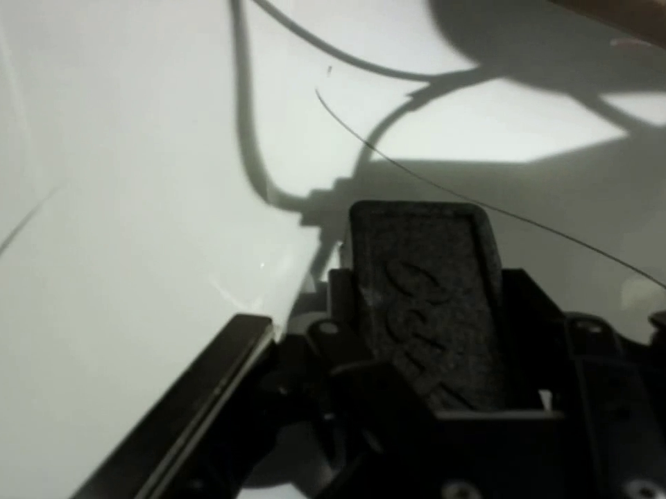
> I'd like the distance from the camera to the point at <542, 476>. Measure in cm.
approximately 8.2cm
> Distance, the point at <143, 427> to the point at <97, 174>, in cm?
approximately 16.8cm
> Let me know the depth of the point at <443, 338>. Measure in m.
approximately 0.143m
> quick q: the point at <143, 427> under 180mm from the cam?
yep
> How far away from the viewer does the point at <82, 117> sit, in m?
approximately 0.245m
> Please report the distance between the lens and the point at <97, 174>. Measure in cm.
approximately 22.8cm
